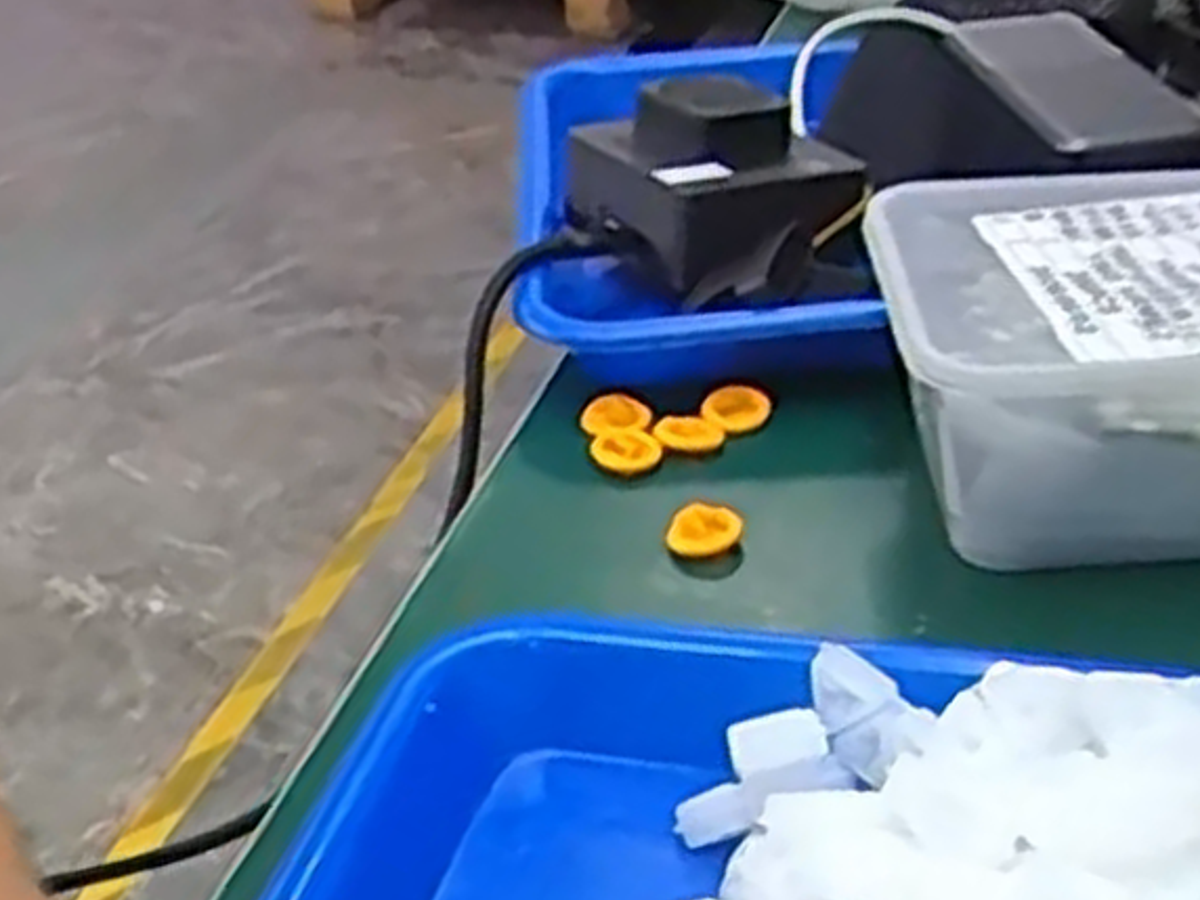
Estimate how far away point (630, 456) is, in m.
0.45
